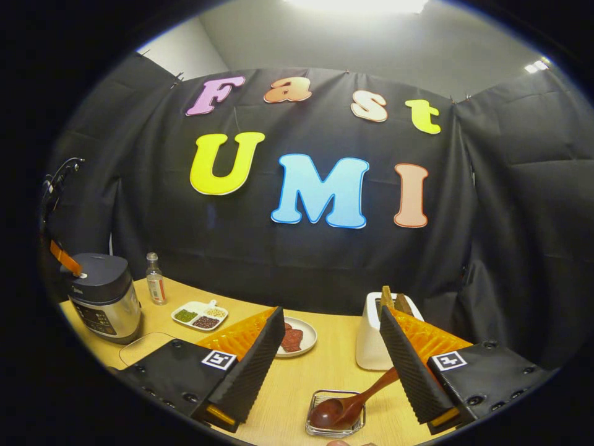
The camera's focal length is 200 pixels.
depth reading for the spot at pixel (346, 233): 28.8 inches
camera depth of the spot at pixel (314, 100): 30.1 inches
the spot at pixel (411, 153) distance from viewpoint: 29.6 inches
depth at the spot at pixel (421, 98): 31.1 inches
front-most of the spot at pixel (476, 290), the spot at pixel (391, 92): The spot at pixel (476, 290)
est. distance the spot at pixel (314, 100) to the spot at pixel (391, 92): 18.7 inches
